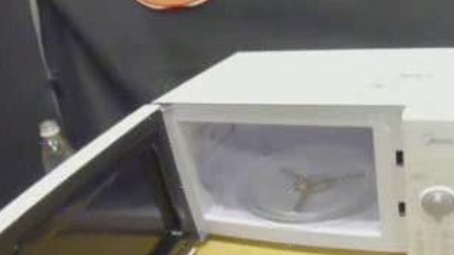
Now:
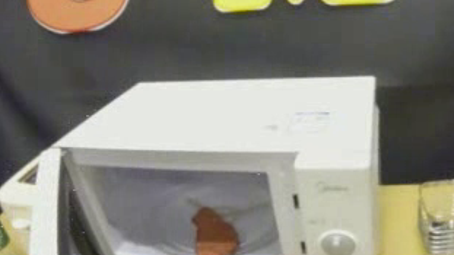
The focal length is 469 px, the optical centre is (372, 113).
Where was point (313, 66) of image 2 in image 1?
[410, 41]
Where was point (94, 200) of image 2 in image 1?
[188, 159]
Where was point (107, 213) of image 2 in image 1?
[200, 173]
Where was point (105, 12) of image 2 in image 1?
out of view
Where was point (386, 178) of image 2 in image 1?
out of view
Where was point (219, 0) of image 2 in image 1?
out of view
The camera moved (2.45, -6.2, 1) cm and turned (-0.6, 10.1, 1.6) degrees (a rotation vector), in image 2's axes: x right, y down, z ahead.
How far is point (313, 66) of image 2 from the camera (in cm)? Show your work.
Match in image 1: (410, 41)
Lens distortion: too large to triangulate
Depth by eye ≈ 92.6 cm
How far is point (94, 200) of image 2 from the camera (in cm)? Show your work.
Match in image 1: (188, 159)
Lens distortion: too large to triangulate
Depth by eye ≈ 55.4 cm
